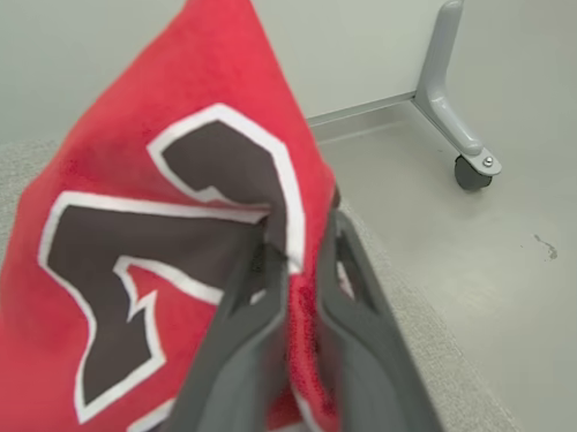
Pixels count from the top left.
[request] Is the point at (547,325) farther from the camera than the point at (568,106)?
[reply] no
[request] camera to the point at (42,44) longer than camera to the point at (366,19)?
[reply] no
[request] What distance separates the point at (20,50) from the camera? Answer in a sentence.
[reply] The photo places the point at (20,50) at a depth of 0.598 m.
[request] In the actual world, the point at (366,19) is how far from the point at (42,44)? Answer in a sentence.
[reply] The point at (366,19) and the point at (42,44) are 0.445 m apart.
